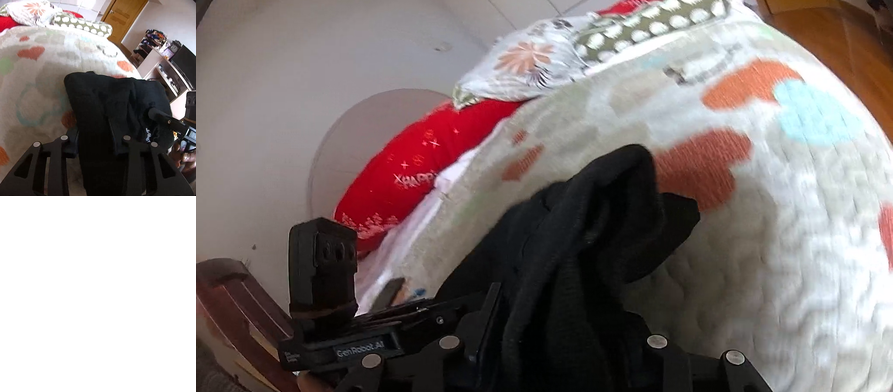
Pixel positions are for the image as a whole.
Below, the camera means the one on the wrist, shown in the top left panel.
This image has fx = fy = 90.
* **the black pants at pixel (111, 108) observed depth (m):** 0.14
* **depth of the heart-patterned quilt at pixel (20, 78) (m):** 0.15
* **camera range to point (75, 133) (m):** 0.09
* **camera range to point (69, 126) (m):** 0.14
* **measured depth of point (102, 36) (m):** 0.55
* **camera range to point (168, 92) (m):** 1.30
